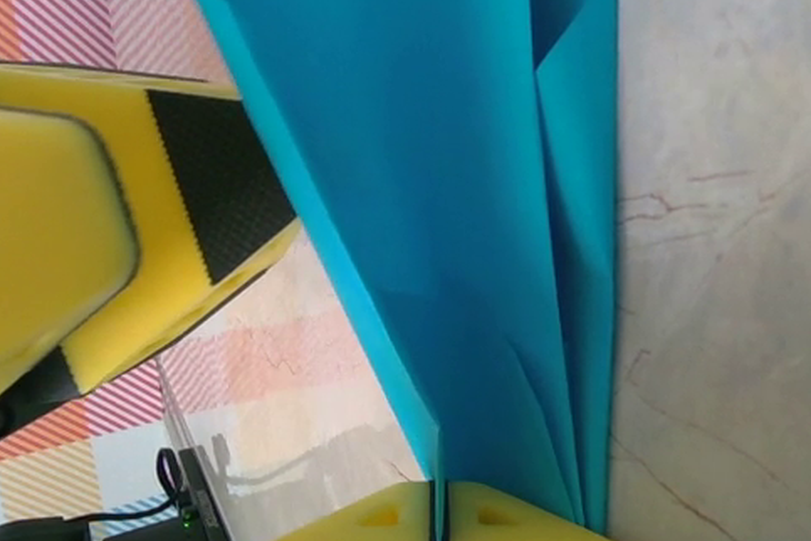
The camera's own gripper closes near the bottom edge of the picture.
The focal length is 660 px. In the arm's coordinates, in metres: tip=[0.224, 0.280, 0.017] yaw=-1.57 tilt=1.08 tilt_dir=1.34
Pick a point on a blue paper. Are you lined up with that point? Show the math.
Blue paper: pixel (410, 19)
Going straight down, the gripper lands at: (503, 496)
Offset right in the picture ≈ 0.005 m, after correcting for the viewing angle (in raw pixels, the point is left of the landing spot)
Offset up in the picture ≈ 0.065 m
Picture right, in the arm's axes = (cos(yaw), sin(yaw)) = (cos(-1.57), sin(-1.57)) = (0.001, -1.000)
Picture up, in the arm's axes = (-sin(yaw), cos(yaw)) = (1.000, 0.001)
Move = offset right × picture right + offset up × picture up = 0.005 × (0.001, -1.000) + 0.065 × (1.000, 0.001) = (0.065, -0.005) m
New position = tip + move = (0.224, 0.280) + (0.065, -0.005) = (0.289, 0.275) m
Distance to move = √(0.065² + (-0.005)²) = 0.065 m
Lined up (within 0.02 m)? 0.065 ≥ 0.02, so no
